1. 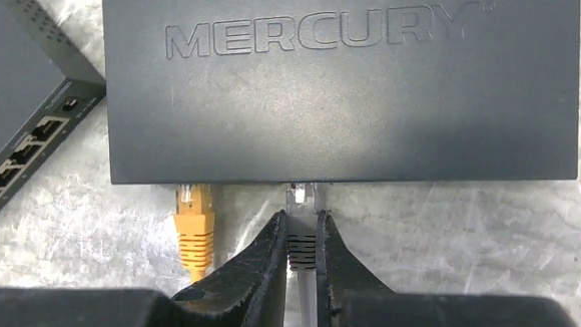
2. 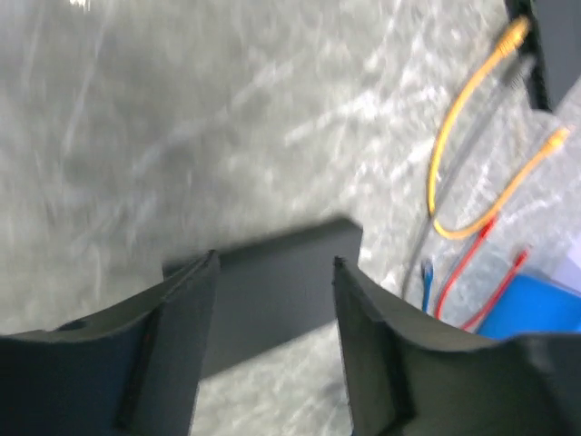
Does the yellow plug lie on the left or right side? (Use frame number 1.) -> Left.
